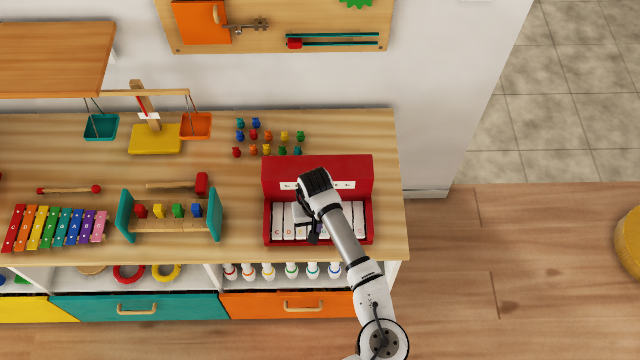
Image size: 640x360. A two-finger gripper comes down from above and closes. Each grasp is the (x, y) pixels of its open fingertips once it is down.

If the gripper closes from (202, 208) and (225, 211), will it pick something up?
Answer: Yes

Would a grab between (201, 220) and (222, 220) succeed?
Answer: Yes

